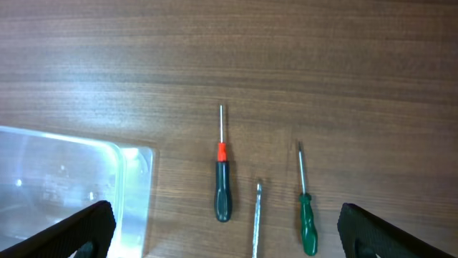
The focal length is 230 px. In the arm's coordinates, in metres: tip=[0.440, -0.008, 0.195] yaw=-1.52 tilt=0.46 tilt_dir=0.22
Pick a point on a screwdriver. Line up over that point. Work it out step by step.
Screwdriver: at (309, 233)
Spot straight below the gripper: (241, 158)
Offset right in the image ≈ 0.082 m
Offset up in the image ≈ -0.086 m
Image right, in the arm's axes = (cos(yaw), sin(yaw)) = (cos(-1.52), sin(-1.52)) = (0.051, -0.999)
Image up, in the arm's axes = (-sin(yaw), cos(yaw)) = (0.999, 0.051)
Move = offset right × image right + offset up × image up = 0.082 × (0.051, -0.999) + (-0.086) × (0.999, 0.051) = (-0.082, -0.086) m
Target = tip + move = (0.440, -0.008) + (-0.082, -0.086) = (0.358, -0.094) m
Length of the move = √((-0.082)² + (-0.086)²) = 0.119 m
Lined up already (within 0.02 m)? 0.119 ≥ 0.02, so no
